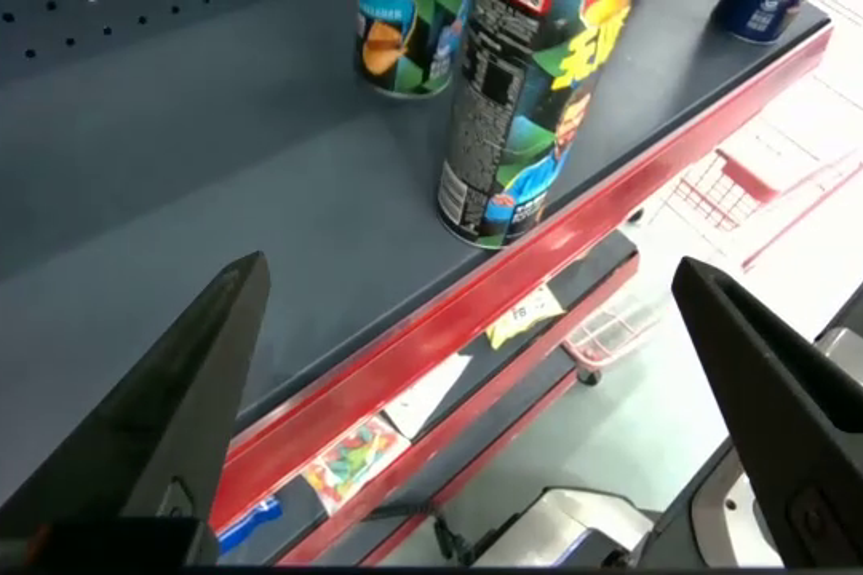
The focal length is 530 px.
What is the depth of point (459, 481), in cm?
105.1
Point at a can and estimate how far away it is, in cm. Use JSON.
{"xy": [540, 42], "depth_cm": 21.2}
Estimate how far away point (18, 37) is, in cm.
32.6
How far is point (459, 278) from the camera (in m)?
0.299
